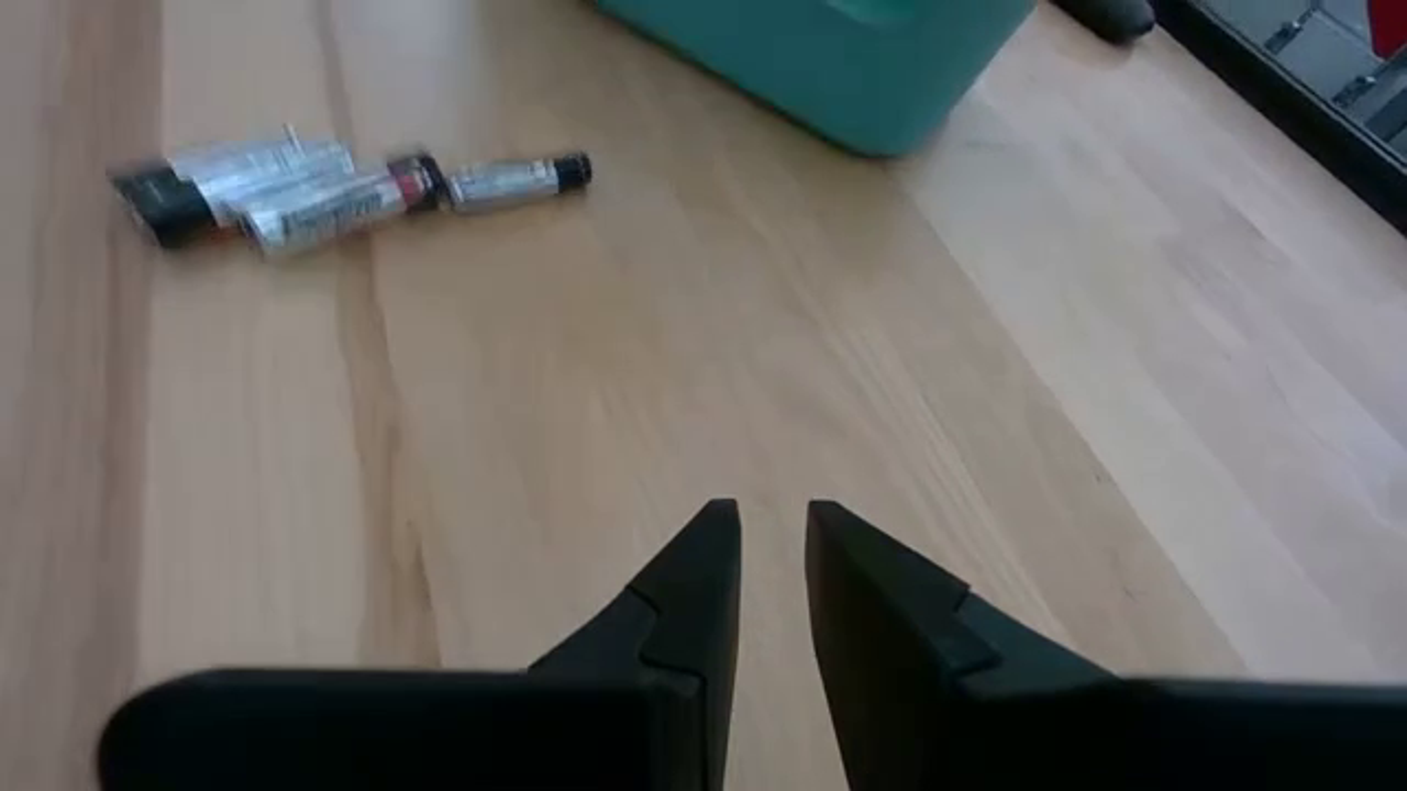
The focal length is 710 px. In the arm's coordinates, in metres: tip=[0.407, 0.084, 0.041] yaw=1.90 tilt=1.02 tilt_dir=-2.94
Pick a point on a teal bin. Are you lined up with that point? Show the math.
Teal bin: at (867, 67)
Where the gripper would land, going straight down: (708, 634)
Error right in the picture ≈ 0.046 m
Error up in the picture ≈ 0.182 m
Picture right, in the arm's axes = (cos(yaw), sin(yaw)) = (cos(1.90), sin(1.90)) = (-0.323, 0.946)
Picture up, in the arm's axes = (-sin(yaw), cos(yaw)) = (-0.946, -0.323)
Move = error right × picture right + error up × picture up = 0.046 × (-0.323, 0.946) + 0.182 × (-0.946, -0.323) = (-0.187, -0.015) m
Target = tip + move = (0.407, 0.084) + (-0.187, -0.015) = (0.220, 0.069) m
Distance to move = √((-0.187)² + (-0.015)²) = 0.188 m
Lined up (within 0.02 m)? 0.188 ≥ 0.02, so no
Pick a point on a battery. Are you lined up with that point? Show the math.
Battery: at (330, 207)
Where the gripper would land, going straight down: (708, 634)
Error right in the picture ≈ -0.102 m
Error up in the picture ≈ 0.095 m
Picture right, in the arm's axes = (cos(yaw), sin(yaw)) = (cos(1.90), sin(1.90)) = (-0.323, 0.946)
Picture up, in the arm's axes = (-sin(yaw), cos(yaw)) = (-0.946, -0.323)
Move = error right × picture right + error up × picture up = -0.102 × (-0.323, 0.946) + 0.095 × (-0.946, -0.323) = (-0.057, -0.127) m
Target = tip + move = (0.407, 0.084) + (-0.057, -0.127) = (0.350, -0.043) m
Distance to move = √((-0.057)² + (-0.127)²) = 0.139 m
Lined up (within 0.02 m)? 0.139 ≥ 0.02, so no
